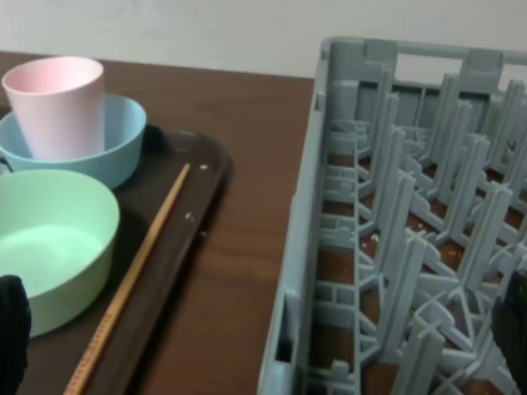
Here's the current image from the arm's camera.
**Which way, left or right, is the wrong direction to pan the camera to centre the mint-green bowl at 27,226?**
Right.

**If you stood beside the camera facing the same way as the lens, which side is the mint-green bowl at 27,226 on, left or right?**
Left.

